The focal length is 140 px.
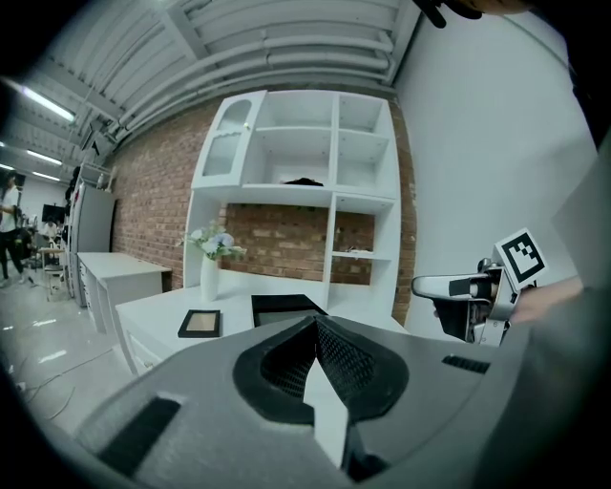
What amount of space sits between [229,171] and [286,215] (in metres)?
0.400

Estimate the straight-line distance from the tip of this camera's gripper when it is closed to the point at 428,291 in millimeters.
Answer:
151

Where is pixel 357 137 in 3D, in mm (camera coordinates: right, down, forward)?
(230, -520, 579)

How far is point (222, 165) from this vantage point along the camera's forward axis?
570 millimetres

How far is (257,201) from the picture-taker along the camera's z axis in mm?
774

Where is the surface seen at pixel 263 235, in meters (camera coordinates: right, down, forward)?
(-0.286, -0.059, 0.860)

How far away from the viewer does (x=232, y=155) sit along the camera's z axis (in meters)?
0.568

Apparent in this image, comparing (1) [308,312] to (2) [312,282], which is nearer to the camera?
(1) [308,312]

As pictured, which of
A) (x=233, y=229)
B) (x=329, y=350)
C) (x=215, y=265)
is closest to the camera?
(x=329, y=350)

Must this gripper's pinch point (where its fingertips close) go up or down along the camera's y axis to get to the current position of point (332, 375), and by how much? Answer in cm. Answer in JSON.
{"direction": "down", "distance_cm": 3.6}

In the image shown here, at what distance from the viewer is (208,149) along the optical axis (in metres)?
0.569

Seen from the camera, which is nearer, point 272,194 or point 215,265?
point 215,265

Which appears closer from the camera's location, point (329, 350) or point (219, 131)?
point (329, 350)

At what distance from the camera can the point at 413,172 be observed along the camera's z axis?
32.35 inches

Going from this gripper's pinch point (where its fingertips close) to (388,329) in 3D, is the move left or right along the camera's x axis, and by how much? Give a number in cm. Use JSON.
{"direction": "right", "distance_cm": 26.4}

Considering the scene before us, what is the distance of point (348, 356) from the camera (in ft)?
0.218

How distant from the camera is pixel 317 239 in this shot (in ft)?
2.776

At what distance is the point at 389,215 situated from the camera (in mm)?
585

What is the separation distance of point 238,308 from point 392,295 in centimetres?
62.0

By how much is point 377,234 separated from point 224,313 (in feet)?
2.513

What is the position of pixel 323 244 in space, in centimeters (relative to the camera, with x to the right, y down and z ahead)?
(8.0, 0.0, 84.5)

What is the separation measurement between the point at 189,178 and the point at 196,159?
16.6 cm

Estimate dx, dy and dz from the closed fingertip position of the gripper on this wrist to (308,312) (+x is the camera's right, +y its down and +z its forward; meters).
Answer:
(-0.010, 0.154, 0.307)

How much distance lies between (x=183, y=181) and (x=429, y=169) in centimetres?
178.5

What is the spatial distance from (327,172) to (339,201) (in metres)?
0.279

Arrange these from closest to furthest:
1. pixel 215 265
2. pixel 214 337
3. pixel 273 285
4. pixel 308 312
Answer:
pixel 214 337 < pixel 308 312 < pixel 215 265 < pixel 273 285

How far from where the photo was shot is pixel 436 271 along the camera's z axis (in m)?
0.614
